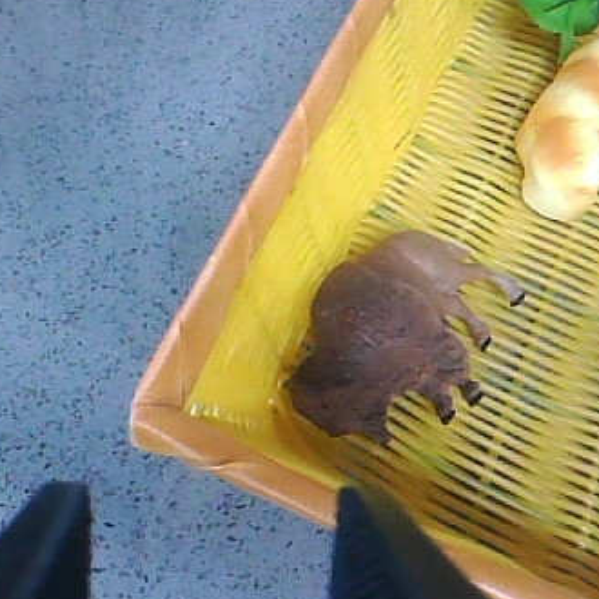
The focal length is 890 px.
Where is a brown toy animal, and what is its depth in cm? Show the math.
Location: (387, 342)
Edges: (312, 304), (467, 370)
Apparent span = √((467 - 312)² + (370 - 304)²) = 168 px
Real span ≈ 5.5 cm
Distance = focal length × real span / apparent span = 890 × 5.5 / 168 = 29.1 cm
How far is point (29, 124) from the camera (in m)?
0.37
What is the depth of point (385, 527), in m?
0.10
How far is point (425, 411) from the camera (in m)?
0.31
